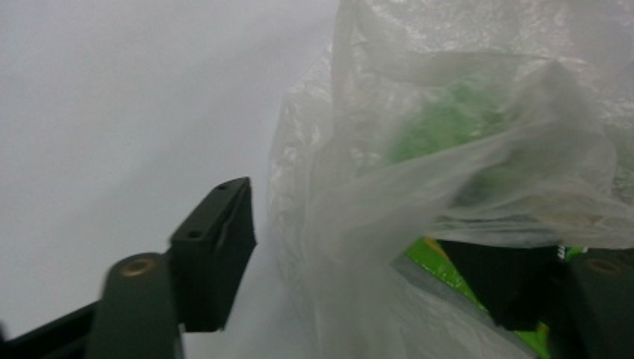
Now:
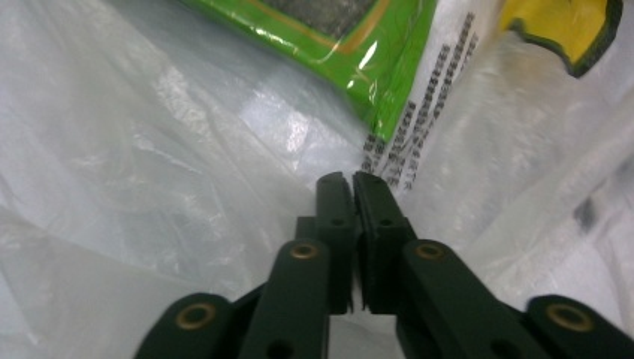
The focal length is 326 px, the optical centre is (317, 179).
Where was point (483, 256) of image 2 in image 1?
out of view
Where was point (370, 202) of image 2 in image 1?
on the gripper
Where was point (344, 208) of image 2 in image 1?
on the gripper
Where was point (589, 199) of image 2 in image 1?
out of view
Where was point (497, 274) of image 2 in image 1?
out of view
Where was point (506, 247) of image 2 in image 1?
out of view
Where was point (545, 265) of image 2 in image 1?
out of view
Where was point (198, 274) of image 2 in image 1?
out of view
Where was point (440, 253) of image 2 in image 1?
on the gripper
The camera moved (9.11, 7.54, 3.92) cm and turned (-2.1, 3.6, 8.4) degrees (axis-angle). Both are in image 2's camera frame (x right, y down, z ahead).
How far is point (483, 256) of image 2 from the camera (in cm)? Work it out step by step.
Same point in image 1: out of view, so can't triangulate
Depth ≈ 11.2 cm
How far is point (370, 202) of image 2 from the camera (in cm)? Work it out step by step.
Same point in image 1: it moves with the camera, so can't triangulate
Depth ≈ 8.3 cm
